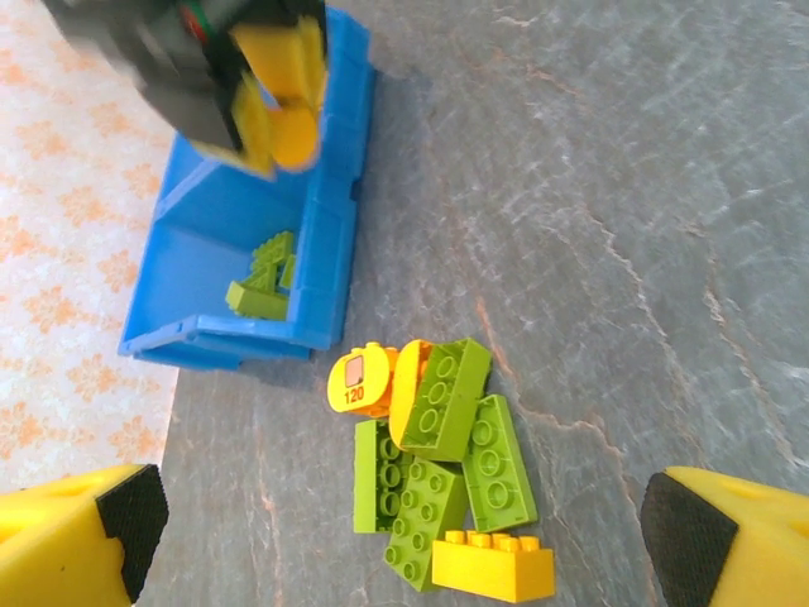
Is the green brick at <501, 496> less than 100 millimeters from the gripper's fingertips? -> No
What left/right and up/down correction puts the orange lego at <498, 565> dead ahead of the jaws in mm? Reply in plain English. -> Relative to where the gripper currently aims, the orange lego at <498, 565> lies 41 millimeters to the right and 123 millimeters down.
how far away is the orange lego at <498, 565> from the camera in this shot
(in mm) Reply in plain English. -> Relative to the camera, the orange lego at <498, 565> sits at a depth of 214 millimeters.
